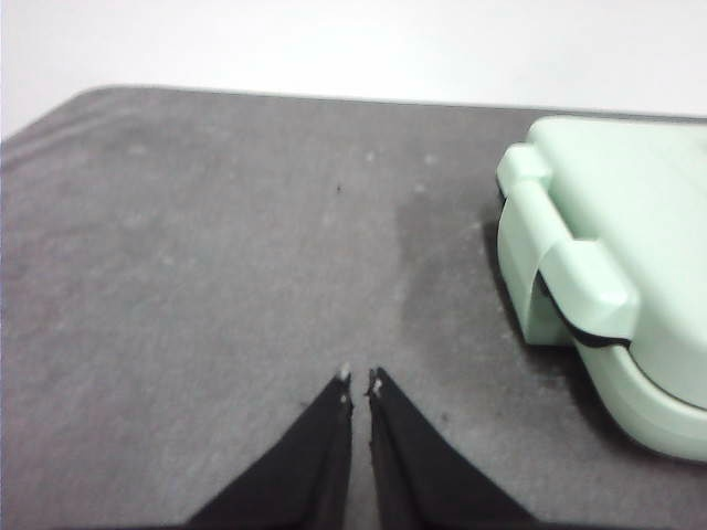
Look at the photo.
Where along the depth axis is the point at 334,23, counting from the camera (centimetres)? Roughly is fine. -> 64 centimetres
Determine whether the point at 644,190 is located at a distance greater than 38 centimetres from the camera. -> Nope
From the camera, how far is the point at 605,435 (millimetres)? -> 253 millimetres
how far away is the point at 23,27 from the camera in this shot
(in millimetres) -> 638 millimetres
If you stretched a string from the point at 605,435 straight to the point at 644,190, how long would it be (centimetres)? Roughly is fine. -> 14 centimetres
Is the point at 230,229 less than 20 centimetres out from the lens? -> Nope
